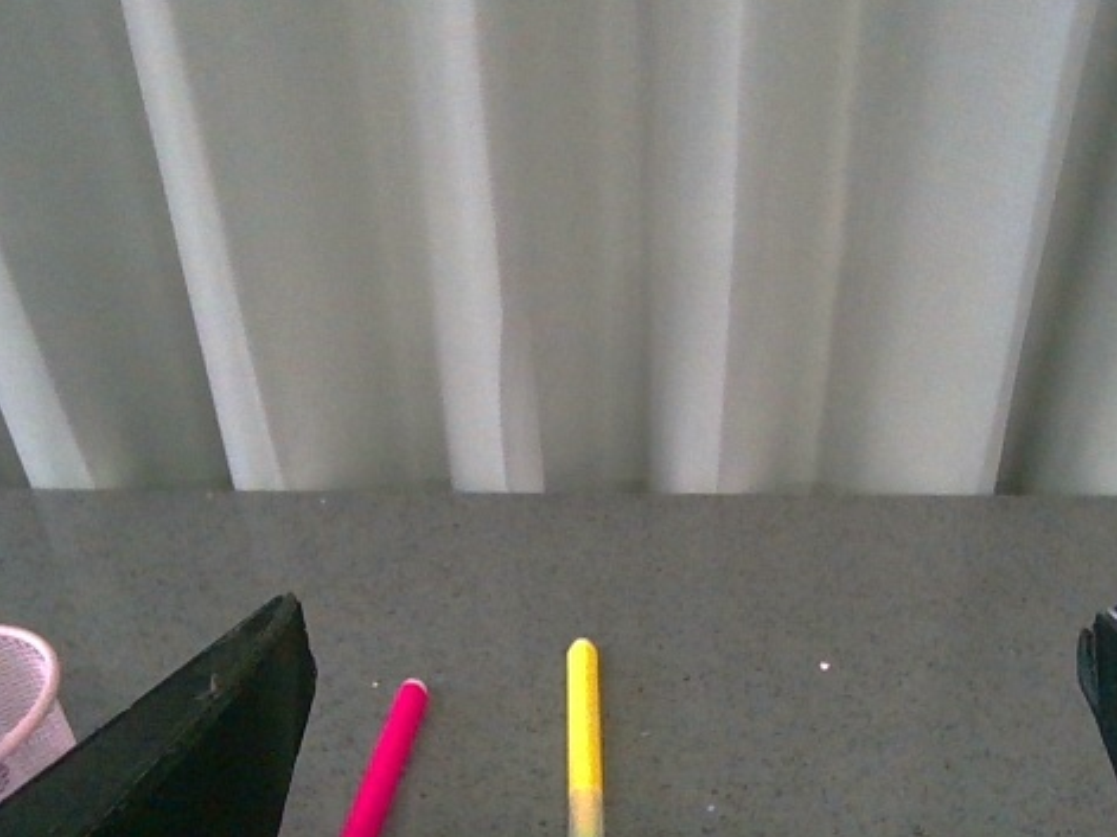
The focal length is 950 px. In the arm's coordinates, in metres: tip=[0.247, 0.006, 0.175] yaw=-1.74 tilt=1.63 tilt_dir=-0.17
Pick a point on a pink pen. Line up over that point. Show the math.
Pink pen: at (375, 800)
Spot straight below the gripper: below the picture
Gap right in the picture ~ -0.119 m
Gap up in the picture ~ 0.213 m
Picture right, in the arm's axes = (cos(yaw), sin(yaw)) = (cos(-1.74), sin(-1.74)) = (-0.168, -0.986)
Picture up, in the arm's axes = (-sin(yaw), cos(yaw)) = (0.986, -0.168)
Move = gap right * picture right + gap up * picture up = -0.119 * (-0.168, -0.986) + 0.213 * (0.986, -0.168) = (0.230, 0.082) m
Goal = tip + move = (0.247, 0.006) + (0.230, 0.082) = (0.477, 0.088) m
Length of the move = sqrt(0.230**2 + 0.082**2) = 0.244 m
Lined up before the move (within 0.02 m)? 0.244 >= 0.02, so no
